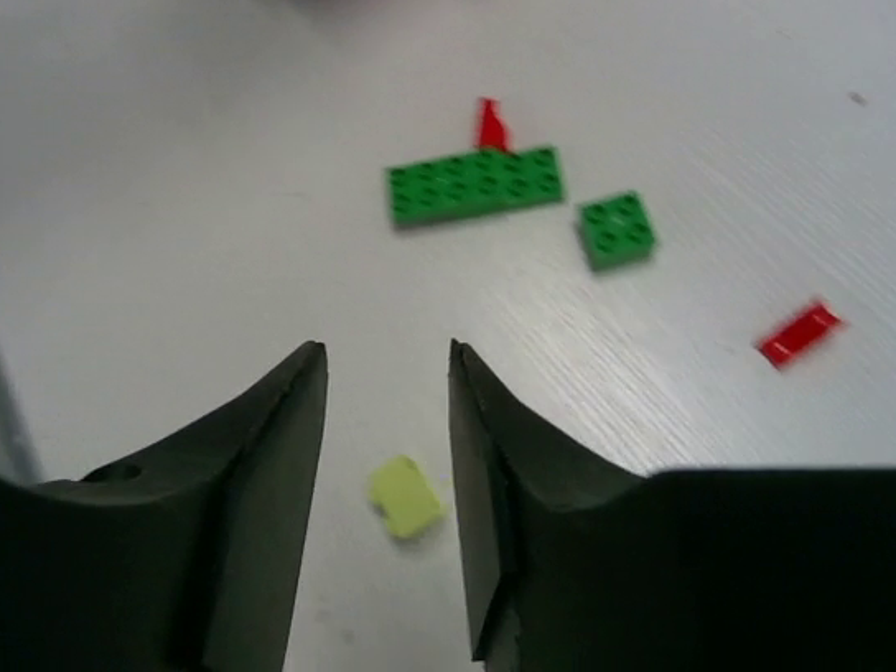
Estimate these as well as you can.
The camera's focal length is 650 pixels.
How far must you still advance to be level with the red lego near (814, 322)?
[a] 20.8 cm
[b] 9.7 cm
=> b
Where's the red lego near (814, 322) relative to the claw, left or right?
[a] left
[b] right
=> b
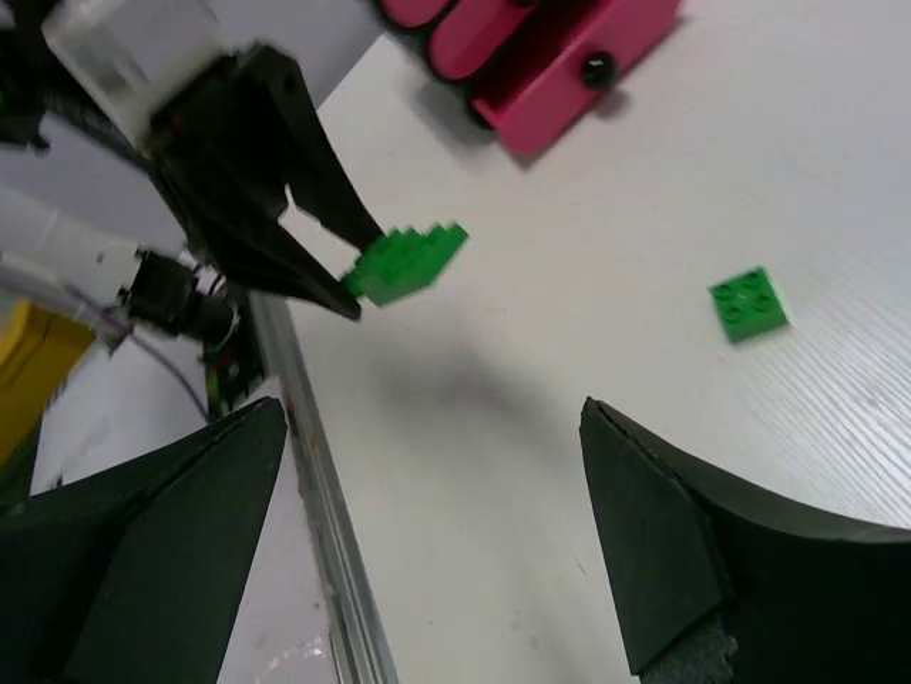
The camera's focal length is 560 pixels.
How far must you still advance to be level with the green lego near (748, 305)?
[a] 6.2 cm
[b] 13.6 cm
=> b
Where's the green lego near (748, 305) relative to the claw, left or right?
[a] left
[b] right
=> b
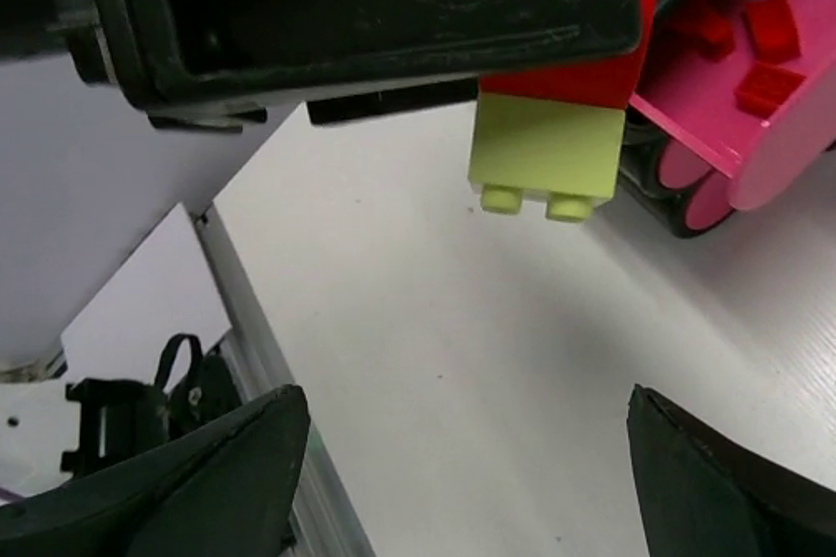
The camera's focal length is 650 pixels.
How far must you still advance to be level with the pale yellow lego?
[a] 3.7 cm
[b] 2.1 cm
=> a
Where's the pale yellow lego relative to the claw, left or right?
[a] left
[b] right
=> b
